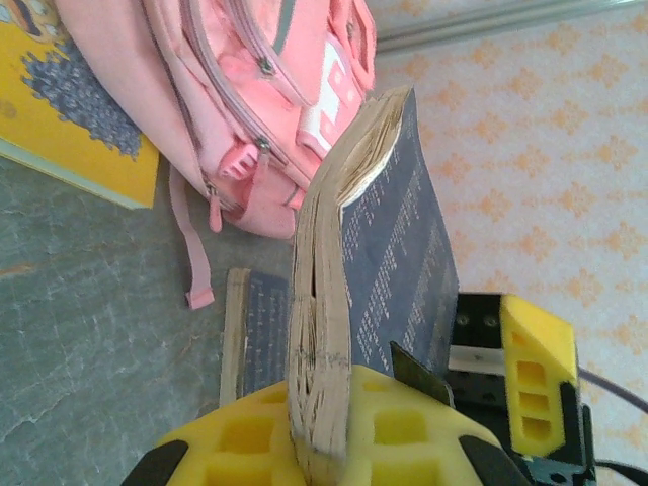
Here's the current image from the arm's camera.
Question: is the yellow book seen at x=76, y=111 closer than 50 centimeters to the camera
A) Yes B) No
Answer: A

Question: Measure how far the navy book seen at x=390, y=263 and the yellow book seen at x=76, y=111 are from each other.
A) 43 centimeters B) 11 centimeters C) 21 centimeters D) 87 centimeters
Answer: C

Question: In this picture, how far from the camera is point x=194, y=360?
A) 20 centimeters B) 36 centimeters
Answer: B

